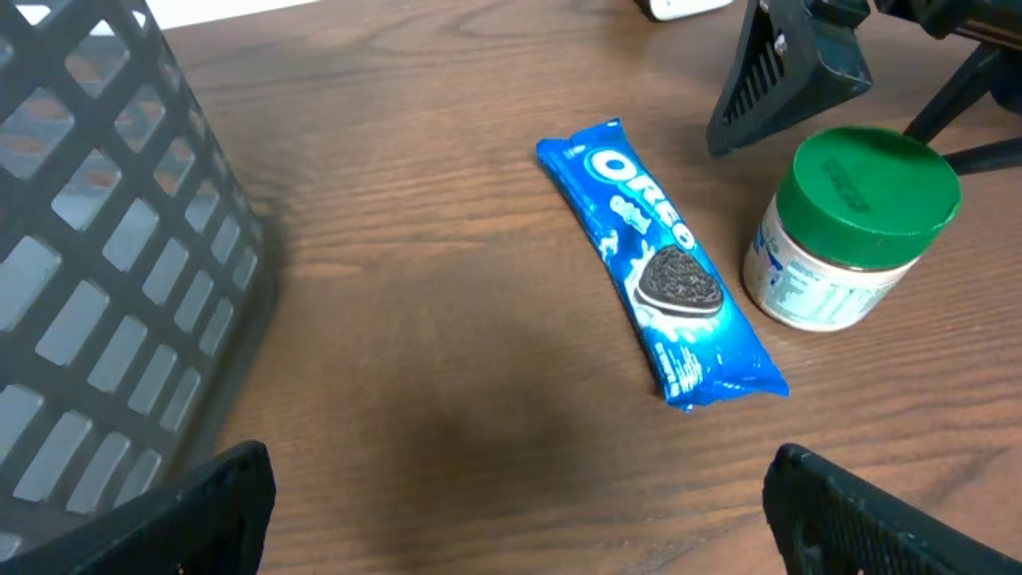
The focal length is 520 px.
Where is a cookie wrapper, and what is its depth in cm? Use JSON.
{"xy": [658, 264], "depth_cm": 26.9}
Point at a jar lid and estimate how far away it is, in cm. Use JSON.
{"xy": [877, 184], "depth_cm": 21.8}
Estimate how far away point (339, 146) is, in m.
0.38
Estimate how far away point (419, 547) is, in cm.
22.9
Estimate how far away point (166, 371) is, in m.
0.21
